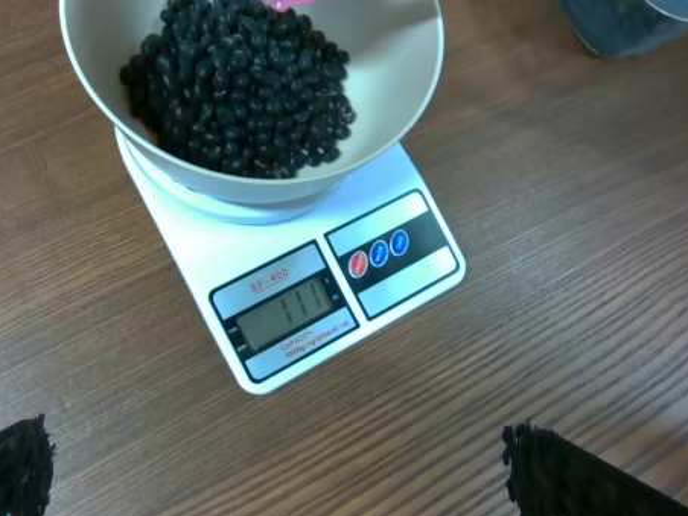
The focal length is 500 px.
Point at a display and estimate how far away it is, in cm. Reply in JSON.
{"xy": [302, 303], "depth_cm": 27.4}
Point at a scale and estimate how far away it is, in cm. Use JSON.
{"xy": [309, 268], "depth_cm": 27.7}
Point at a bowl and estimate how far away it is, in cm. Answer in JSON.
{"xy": [387, 31], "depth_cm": 26.3}
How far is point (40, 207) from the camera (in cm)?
28.3
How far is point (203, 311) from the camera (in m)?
0.26
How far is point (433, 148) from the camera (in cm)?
33.1
